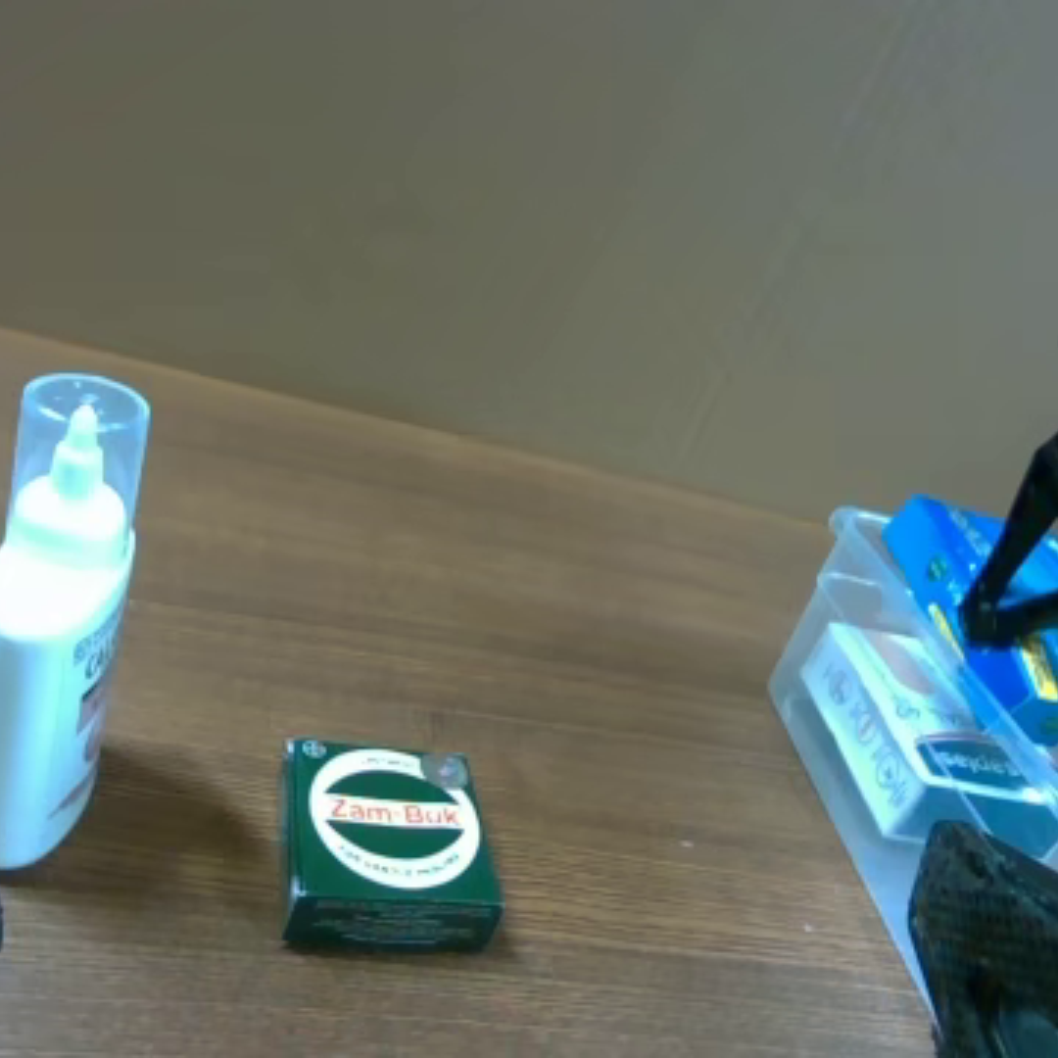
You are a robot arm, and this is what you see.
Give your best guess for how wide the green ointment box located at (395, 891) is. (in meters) Approximately 0.062 m
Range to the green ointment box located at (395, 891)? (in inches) Approximately 11.0 in
